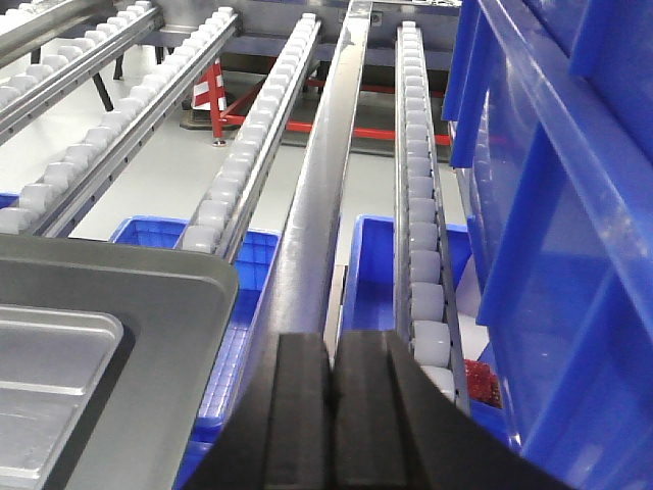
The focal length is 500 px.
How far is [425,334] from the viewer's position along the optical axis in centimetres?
37.0

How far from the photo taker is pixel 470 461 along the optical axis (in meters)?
0.068

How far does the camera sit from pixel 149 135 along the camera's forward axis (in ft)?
1.958

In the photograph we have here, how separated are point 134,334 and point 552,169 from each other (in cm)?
25.3

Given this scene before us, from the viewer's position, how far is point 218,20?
83.2 cm

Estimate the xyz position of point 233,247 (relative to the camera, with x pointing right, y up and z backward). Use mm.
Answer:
(-79, -16, -431)

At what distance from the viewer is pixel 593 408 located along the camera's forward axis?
0.189 meters

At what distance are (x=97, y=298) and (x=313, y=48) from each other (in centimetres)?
66.5

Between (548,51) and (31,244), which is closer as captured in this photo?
(548,51)

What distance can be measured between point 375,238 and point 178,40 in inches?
20.08

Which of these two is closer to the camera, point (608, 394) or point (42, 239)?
point (608, 394)

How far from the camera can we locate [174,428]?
0.875 feet

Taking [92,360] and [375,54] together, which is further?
[375,54]

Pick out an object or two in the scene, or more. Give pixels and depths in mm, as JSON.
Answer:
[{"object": "grey tray", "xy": [154, 307], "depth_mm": 331}]

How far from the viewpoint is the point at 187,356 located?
302mm

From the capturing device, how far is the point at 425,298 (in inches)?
15.17

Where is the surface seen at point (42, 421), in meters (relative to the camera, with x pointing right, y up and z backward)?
(-0.149, -0.101, -0.267)

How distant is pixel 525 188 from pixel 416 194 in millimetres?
178
